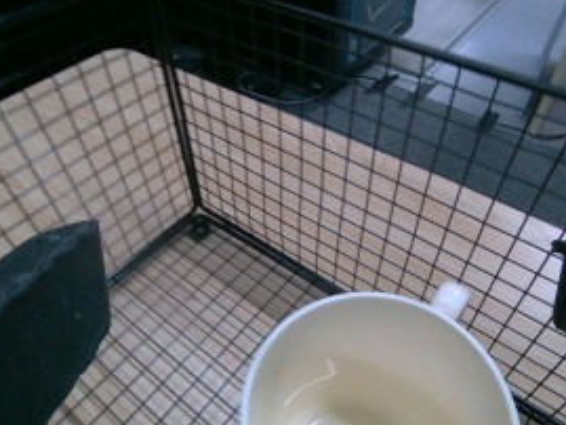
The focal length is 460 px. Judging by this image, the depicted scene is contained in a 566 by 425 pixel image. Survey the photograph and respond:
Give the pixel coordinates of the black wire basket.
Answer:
(289, 91)

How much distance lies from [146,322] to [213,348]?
0.044 m

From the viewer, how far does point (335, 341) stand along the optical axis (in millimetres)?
182

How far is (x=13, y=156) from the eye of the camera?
1.254 ft

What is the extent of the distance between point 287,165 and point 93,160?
15.7 cm

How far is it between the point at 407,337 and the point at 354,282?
0.349 ft

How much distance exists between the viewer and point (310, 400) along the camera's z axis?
0.206 metres

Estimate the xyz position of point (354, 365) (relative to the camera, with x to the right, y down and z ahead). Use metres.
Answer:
(0.031, 0.065, 0.196)

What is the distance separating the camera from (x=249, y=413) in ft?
0.456

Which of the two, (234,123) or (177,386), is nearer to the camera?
(177,386)

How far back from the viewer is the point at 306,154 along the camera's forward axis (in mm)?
370

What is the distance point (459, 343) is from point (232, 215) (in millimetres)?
198

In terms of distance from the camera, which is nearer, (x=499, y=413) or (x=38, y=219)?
(x=499, y=413)

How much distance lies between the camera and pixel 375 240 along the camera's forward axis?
0.302 meters

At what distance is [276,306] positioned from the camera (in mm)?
271

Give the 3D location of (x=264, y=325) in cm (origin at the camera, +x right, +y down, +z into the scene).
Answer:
(-1.1, 6.4, 26.2)

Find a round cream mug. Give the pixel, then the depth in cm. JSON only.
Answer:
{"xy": [383, 386], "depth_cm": 20.1}

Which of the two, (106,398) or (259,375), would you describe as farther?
(106,398)

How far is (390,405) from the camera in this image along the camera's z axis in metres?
0.207
